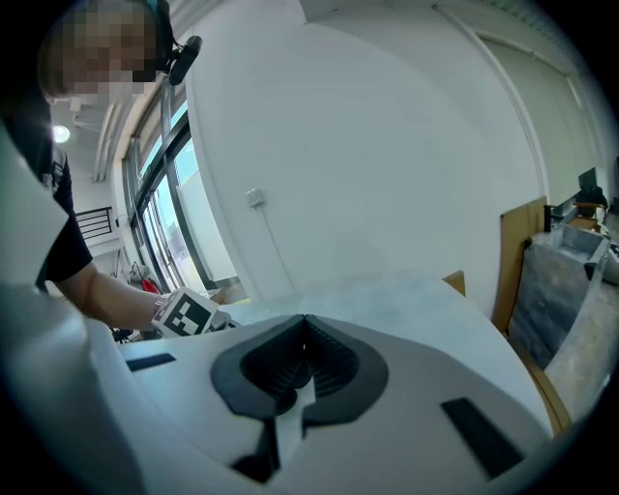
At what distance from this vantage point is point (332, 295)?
468 mm

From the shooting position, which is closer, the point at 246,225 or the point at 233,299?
the point at 246,225

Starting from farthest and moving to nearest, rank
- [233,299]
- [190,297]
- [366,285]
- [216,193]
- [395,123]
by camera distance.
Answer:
[233,299], [216,193], [395,123], [366,285], [190,297]

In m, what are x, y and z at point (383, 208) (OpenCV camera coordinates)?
(0.355, -0.171, 0.641)

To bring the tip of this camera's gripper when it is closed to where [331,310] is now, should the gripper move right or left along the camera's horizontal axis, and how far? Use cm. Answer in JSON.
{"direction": "right", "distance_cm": 7.1}

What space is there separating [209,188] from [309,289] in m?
0.939

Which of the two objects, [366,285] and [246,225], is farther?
[246,225]

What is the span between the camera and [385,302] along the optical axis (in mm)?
334

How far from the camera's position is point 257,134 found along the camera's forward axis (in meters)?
0.695

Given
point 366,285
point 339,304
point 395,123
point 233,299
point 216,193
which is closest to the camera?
point 339,304

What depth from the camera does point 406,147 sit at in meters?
0.536

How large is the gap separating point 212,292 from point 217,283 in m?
0.392

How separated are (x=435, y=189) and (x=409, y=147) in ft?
0.767

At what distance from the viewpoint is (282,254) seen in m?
0.833

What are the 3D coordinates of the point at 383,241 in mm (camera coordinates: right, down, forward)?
(370, -15, 678)

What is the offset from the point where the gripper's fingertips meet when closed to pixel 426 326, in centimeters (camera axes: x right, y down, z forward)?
(23.1, 10.3, 10.6)

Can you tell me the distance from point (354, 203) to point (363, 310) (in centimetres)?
50.0

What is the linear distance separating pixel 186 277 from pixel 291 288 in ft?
6.131

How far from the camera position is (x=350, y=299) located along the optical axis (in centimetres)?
40.8

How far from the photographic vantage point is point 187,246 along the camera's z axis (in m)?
1.440

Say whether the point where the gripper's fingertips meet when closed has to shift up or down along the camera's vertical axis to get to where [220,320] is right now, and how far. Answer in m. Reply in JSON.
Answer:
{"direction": "down", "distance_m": 0.064}

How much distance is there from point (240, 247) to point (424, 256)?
42.14 inches

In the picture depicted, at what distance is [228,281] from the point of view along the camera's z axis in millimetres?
1562

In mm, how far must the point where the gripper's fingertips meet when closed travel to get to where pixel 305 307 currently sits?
379

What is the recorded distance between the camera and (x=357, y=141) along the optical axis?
1.937 feet

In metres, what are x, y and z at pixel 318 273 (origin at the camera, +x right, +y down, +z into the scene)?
(0.056, 0.161, 0.807)

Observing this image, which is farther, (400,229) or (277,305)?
(400,229)
